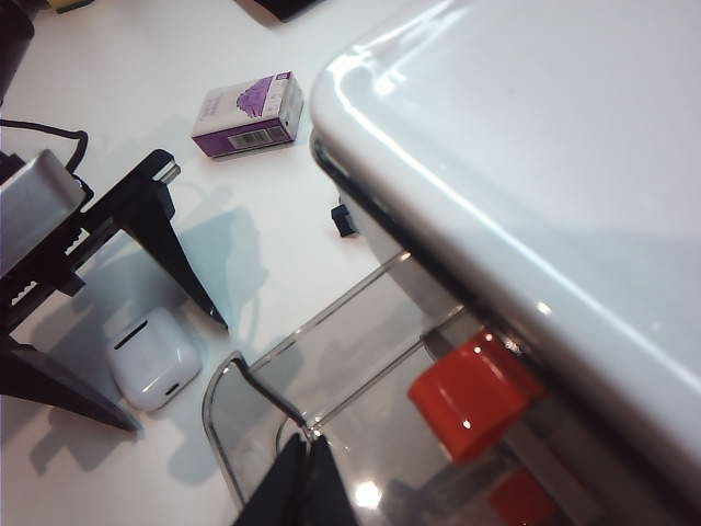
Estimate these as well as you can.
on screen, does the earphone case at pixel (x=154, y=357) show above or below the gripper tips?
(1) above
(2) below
1
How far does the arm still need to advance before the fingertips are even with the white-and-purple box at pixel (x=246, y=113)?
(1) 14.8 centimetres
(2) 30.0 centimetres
2
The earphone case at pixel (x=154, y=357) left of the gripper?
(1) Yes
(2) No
1
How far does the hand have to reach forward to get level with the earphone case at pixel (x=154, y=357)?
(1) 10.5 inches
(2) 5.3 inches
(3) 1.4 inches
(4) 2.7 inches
2
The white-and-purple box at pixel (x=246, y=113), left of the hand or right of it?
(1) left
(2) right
1
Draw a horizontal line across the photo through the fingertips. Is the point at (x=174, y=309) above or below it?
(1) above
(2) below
1
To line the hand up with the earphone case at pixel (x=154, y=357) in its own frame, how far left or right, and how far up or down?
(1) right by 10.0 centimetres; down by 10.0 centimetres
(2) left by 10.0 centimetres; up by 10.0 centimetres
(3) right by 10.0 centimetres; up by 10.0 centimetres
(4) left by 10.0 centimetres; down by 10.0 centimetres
4
